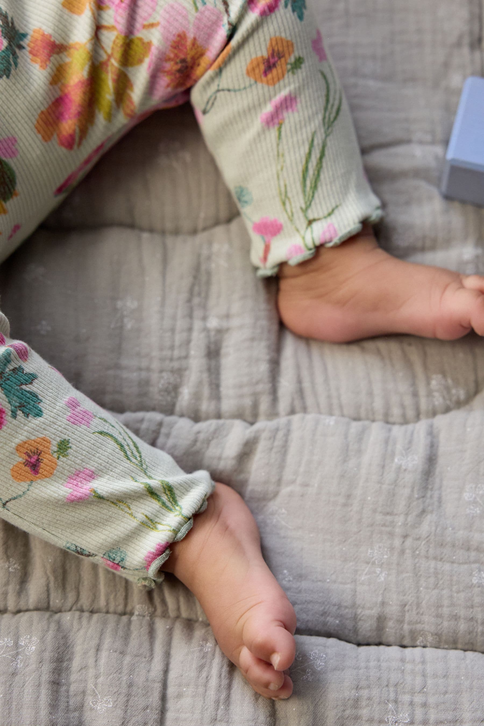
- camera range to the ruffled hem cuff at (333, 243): 42.2 cm.
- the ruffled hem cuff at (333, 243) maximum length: 6.8 cm.
